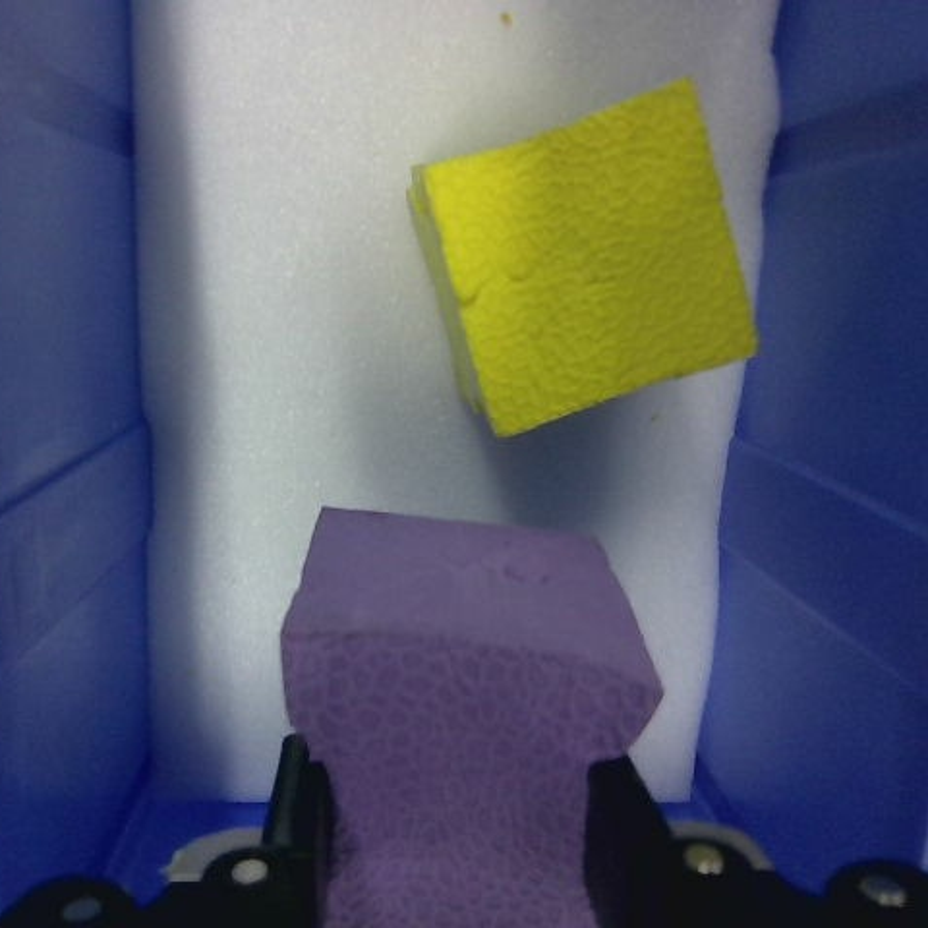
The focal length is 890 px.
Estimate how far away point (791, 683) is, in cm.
22.3
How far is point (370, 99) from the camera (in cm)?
23.8
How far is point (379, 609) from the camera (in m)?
0.140
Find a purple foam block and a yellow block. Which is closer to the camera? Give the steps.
Purple foam block: at (463, 724), depth ~ 13.5 cm
Yellow block: at (586, 250), depth ~ 18.7 cm
Comparison: 13.5 < 18.7
Answer: purple foam block
